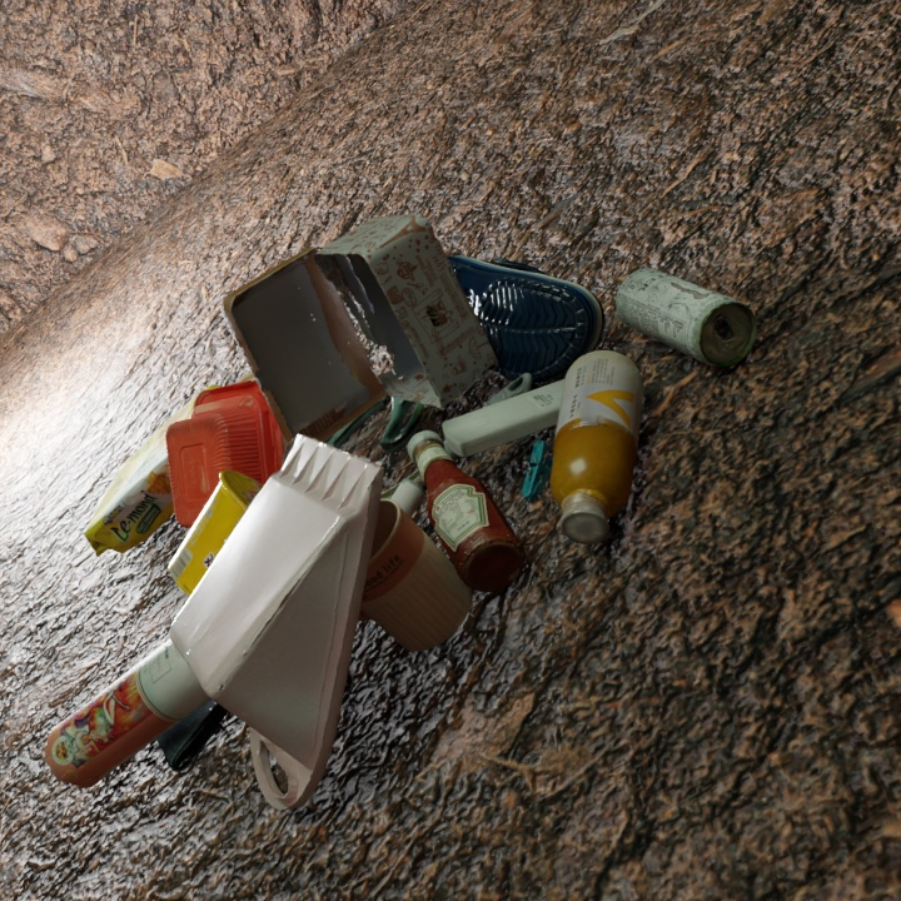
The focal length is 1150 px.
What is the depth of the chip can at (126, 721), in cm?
106.8
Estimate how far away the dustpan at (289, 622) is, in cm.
92.7
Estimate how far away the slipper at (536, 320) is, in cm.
117.3
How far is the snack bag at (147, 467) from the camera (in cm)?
148.2
